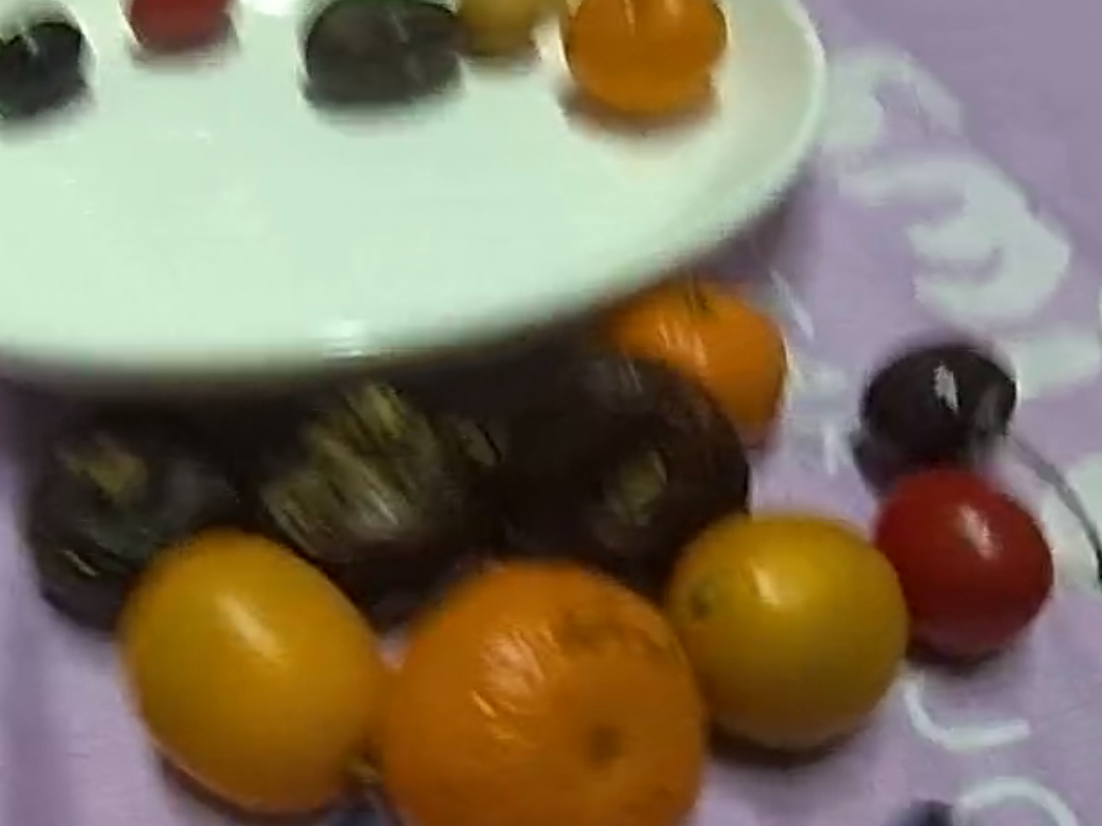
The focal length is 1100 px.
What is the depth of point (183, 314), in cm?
20.9
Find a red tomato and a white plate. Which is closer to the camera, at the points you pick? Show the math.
Red tomato: at (972, 556), depth ≈ 17.3 cm
White plate: at (194, 224), depth ≈ 22.8 cm
Comparison: 17.3 < 22.8
Closer: red tomato
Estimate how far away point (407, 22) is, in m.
0.249
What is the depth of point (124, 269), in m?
0.216
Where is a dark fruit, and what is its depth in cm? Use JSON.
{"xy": [124, 491], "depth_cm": 16.7}
